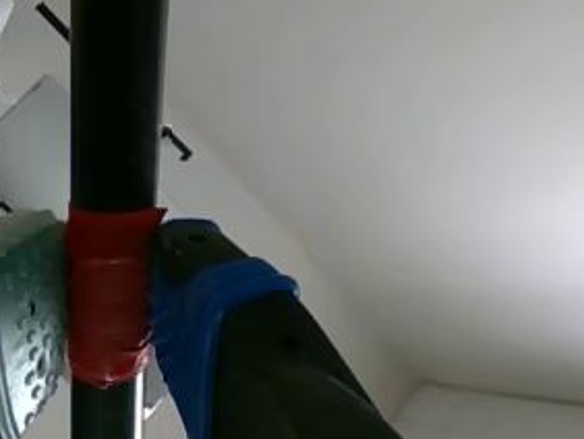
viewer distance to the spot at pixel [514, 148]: 1.73 meters
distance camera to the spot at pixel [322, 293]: 2.71 meters
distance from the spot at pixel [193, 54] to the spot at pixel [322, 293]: 0.96 meters
